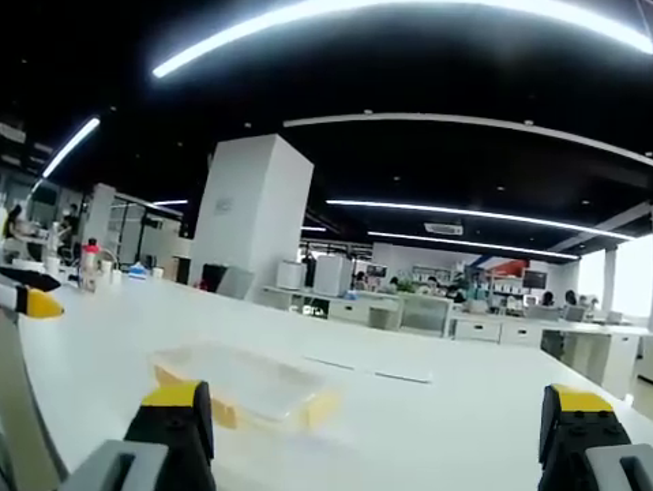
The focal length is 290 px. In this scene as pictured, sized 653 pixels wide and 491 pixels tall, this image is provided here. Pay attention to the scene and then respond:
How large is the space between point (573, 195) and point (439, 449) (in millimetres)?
4819

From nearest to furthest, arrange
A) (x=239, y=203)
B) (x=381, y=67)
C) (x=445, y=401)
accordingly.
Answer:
(x=445, y=401) → (x=381, y=67) → (x=239, y=203)

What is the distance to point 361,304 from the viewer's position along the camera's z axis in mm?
2559

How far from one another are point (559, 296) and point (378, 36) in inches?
229.46

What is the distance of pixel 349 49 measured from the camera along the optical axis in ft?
6.794

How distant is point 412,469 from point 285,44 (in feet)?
9.118

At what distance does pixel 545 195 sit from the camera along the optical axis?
351.3cm

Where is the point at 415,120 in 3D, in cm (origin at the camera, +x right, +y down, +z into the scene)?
(93.3, -140.9, 288.5)

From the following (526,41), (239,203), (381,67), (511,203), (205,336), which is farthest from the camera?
(511,203)

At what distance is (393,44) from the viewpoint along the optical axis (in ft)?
6.249

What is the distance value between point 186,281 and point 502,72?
14.157ft

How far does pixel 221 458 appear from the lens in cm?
20.9

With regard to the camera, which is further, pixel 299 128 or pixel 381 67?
pixel 299 128

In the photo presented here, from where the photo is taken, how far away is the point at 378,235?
5811 millimetres

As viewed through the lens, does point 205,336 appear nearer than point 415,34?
Yes

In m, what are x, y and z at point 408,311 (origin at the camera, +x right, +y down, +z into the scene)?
(0.671, 0.549, 2.273)

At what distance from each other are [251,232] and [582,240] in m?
6.270

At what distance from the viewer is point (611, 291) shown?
152.95 inches

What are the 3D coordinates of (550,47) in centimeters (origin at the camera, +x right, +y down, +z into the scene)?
(160.2, -161.7, 130.2)

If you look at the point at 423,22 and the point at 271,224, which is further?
the point at 271,224

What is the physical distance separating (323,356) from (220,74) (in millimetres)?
2986

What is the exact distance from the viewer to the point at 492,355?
808 millimetres

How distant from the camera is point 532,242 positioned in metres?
4.722
